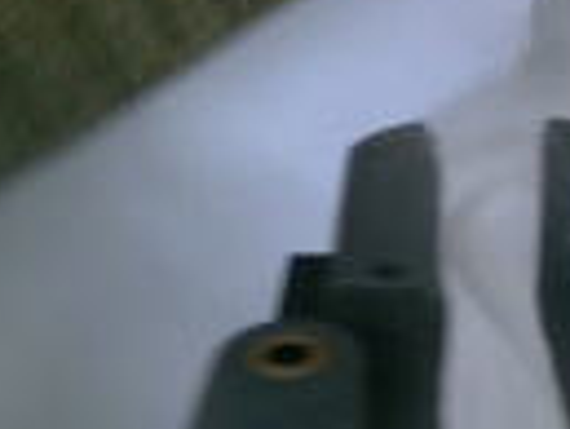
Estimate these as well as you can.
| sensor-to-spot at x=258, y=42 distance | 33.1 cm |
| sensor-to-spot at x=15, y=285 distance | 29.2 cm |
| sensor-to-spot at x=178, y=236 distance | 28.5 cm |
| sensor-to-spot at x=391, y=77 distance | 29.9 cm |
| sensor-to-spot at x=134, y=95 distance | 32.6 cm |
